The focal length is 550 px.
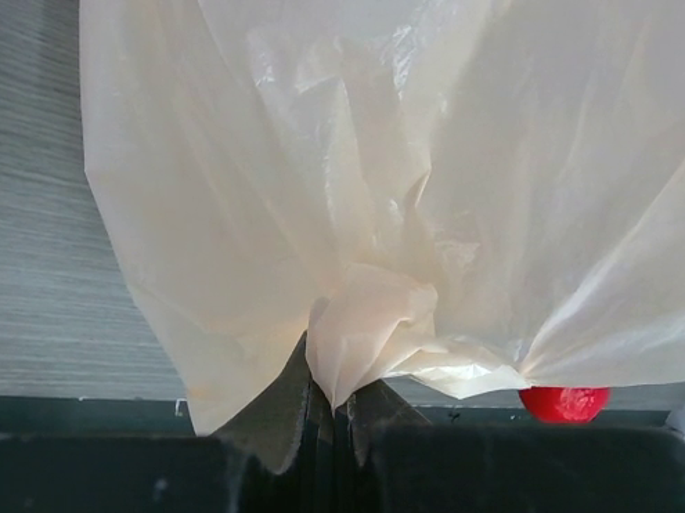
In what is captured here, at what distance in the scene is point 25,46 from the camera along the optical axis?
238 mm

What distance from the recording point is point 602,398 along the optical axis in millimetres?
439

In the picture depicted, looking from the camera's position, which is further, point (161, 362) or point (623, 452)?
point (161, 362)

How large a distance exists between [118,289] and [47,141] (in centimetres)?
8.4

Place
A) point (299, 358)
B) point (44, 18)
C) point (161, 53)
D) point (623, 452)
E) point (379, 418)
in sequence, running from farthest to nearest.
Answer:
1. point (44, 18)
2. point (161, 53)
3. point (299, 358)
4. point (379, 418)
5. point (623, 452)

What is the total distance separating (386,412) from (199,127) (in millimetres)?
118

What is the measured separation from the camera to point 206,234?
0.18 meters

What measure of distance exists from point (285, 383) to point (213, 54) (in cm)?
11.0

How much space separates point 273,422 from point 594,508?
63 mm

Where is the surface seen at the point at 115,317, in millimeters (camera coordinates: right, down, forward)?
(-126, 34, 299)

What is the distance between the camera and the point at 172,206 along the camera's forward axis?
17.8cm

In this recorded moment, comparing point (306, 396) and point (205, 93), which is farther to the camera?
point (205, 93)

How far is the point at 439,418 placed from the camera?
1.673 ft

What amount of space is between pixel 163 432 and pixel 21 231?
0.508 ft

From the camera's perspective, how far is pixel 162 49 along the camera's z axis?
17.0 centimetres

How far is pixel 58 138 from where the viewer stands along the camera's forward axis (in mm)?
257

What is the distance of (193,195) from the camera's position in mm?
176

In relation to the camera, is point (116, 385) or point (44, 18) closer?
point (44, 18)

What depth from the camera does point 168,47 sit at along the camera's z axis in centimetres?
16.9

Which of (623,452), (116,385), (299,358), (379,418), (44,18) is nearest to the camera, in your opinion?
(623,452)

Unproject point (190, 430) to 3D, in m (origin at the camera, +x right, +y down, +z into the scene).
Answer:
(-0.100, 0.114, 0.351)

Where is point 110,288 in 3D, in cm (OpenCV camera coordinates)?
(-12.6, 1.7, 29.2)
